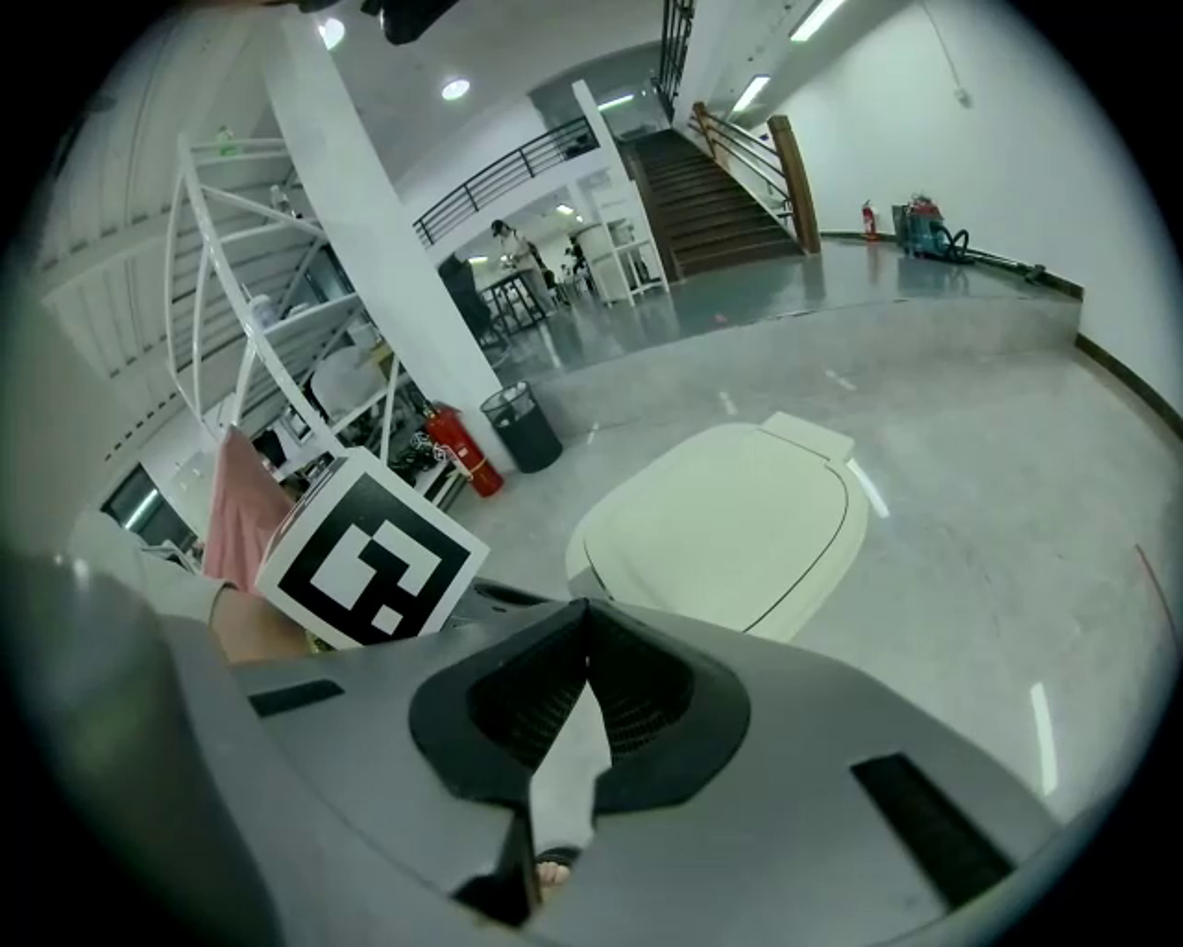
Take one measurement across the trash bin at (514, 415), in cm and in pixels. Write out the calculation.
True size ≈ 19.2 cm
Opposite edges: (503, 440), (543, 418)
Size in pixels = √((543 - 503)² + (440 - 418)²) = 46 px
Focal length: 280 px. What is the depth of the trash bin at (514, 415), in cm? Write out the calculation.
Distance = focal length × true size / size in pixels = 280 × 19.2 / 46 = 116.9 cm
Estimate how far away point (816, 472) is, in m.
0.224
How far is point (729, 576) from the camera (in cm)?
19.0
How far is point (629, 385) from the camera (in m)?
1.097
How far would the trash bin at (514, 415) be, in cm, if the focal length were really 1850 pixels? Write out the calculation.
Distance = focal length × true size / size in pixels = 1850 × 19.2 / 46 = 772.2 cm
